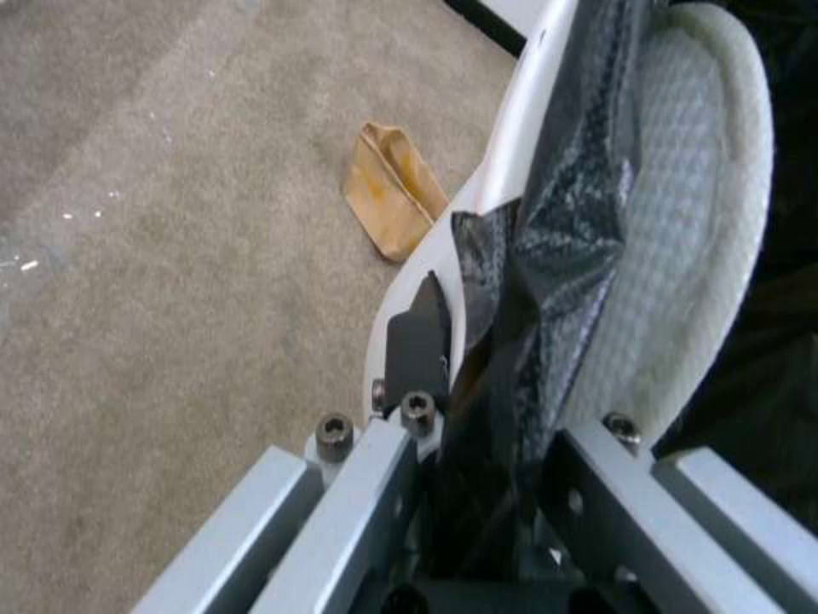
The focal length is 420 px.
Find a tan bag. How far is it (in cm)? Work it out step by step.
Location: (388, 200)
Endpoints: (352, 212), (428, 165)
Apparent size = √((428 - 352)² + (212 - 165)²) = 89 px
Real size ≈ 12.6 cm
Depth = focal length · real size / apparent size = 420 · 12.6 / 89 = 59.5 cm
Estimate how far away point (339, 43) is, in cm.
79.8
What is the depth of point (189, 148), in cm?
53.2
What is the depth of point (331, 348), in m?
0.50
